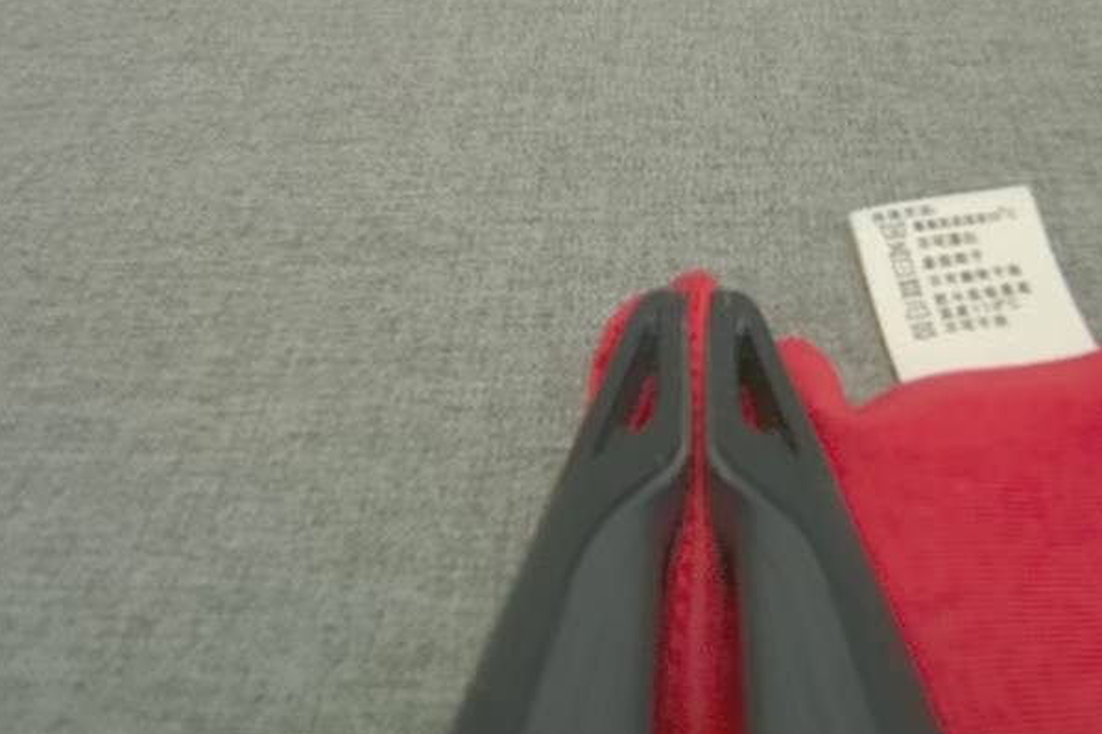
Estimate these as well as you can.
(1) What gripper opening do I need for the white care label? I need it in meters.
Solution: Approx. 0.026 m.
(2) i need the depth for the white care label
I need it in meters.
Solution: Approx. 0.122 m.
